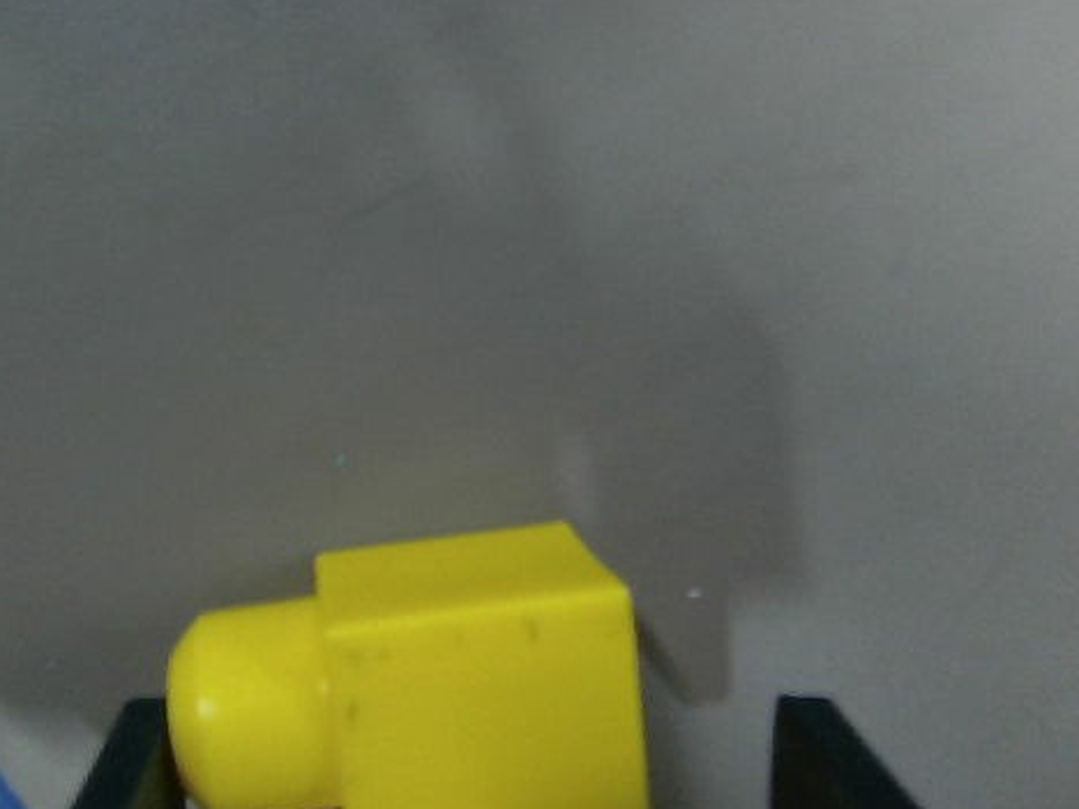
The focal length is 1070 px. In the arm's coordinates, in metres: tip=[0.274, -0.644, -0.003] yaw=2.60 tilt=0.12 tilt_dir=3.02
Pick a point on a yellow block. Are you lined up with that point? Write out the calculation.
Yellow block: at (450, 697)
Spot straight below the gripper: (485, 726)
Error right in the image ≈ -0.009 m
Error up in the image ≈ 0.018 m
Image right, in the arm's axes = (cos(yaw), sin(yaw)) = (cos(2.60), sin(2.60)) = (-0.857, 0.516)
Image up, in the arm's axes = (-sin(yaw), cos(yaw)) = (-0.516, -0.857)
Move = error right * image right + error up * image up = -0.009 * (-0.857, 0.516) + 0.018 * (-0.516, -0.857) = (-0.002, -0.020) m
Goal = tip + move = (0.274, -0.644) + (-0.002, -0.020) = (0.272, -0.664) m
Distance to move = sqrt((-0.002)^2 + (-0.020)^2) = 0.02010 m
Lined up (within 0.02 m)? 0.02010 >= 0.02, so no
